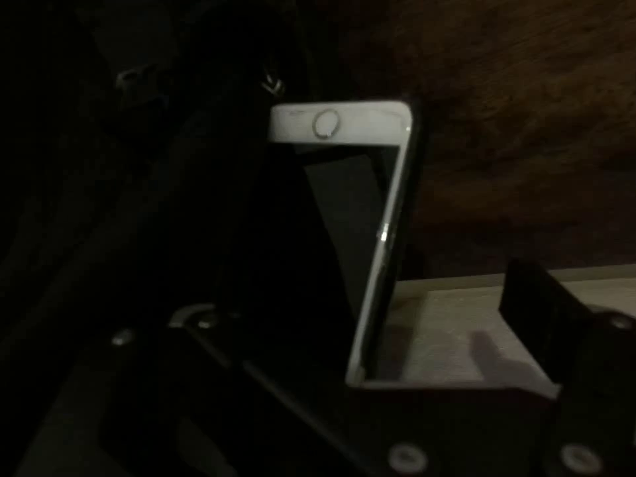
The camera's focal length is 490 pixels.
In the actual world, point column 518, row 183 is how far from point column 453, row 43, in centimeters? 8.7 cm.
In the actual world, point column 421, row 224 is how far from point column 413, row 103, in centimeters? 17.3 cm.
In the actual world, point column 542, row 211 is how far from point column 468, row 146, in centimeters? 5.7 cm.
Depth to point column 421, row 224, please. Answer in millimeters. 323 mm.
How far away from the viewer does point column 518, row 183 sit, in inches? 11.2 in.
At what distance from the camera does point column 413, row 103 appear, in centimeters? 15.7 cm.
